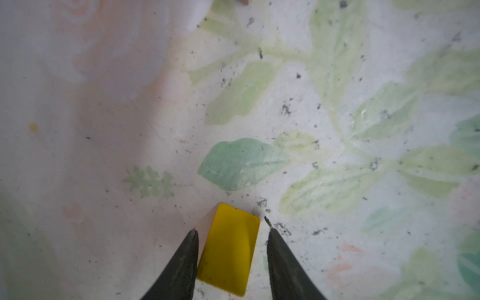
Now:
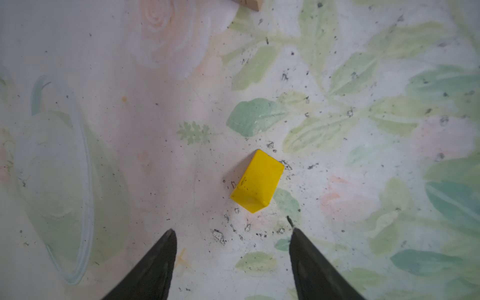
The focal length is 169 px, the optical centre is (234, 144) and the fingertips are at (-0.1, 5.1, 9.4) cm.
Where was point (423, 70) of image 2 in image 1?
[476, 114]
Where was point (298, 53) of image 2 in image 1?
[307, 76]
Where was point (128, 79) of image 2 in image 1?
[38, 98]
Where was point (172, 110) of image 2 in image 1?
[114, 148]
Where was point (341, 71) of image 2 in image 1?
[367, 107]
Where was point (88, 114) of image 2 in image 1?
out of view
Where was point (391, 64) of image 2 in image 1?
[436, 102]
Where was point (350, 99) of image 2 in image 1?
[376, 147]
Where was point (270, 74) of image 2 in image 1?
[264, 105]
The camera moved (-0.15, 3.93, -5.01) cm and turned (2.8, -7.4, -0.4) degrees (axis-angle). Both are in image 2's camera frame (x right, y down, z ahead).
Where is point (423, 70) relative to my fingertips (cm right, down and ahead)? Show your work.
In image 1: (476, 114)
Lens distortion: small
Without the rotation = (476, 114) rotated by (-2.8, 7.4, 0.4) degrees = (556, 119)
Disparity in x = 556 - 423 = 133 px
Pixels from centre = 556 - 234 = 322 px
Depth = (focal length · move right - pixels from centre · move ahead) / disparity = (169 · (-0.15) - 322 · (-5.01)) / 133 = (-25.35 - (-1613.22)) / 133 = 1587.87 / 133 = 11.9 cm
Right of the camera ≈ 13.4 cm
Down from the camera ≈ -4.9 cm
Offset = (right, down, depth) - fingertips = (13.4, -4.9, 11.9) - (-0.1, 5.1, 9.4) = (13.5, -10.0, 2.5) cm
If I closed now, would that point be between the fingertips? no
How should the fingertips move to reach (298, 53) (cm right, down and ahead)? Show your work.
In image 1: (307, 76)
Lens distortion: small
Without the rotation = (307, 76) rotated by (-2.8, 7.4, 0.4) degrees = (333, 82)
Disparity in x = 333 - 298 = 35 px
Pixels from centre = 333 - 234 = 99 px
Depth = (focal length · move right - pixels from centre · move ahead) / disparity = (169 · (-0.15) - 99 · (-5.01)) / 35 = (-25.35 - (-495.99)) / 35 = 470.64 / 35 = 13.4 cm
Right of the camera ≈ 5.2 cm
Down from the camera ≈ -6.7 cm
Offset = (right, down, depth) - fingertips = (5.2, -6.7, 13.4) - (-0.1, 5.1, 9.4) = (5.3, -11.8, 4.0) cm
If I closed now, would that point be between the fingertips? no
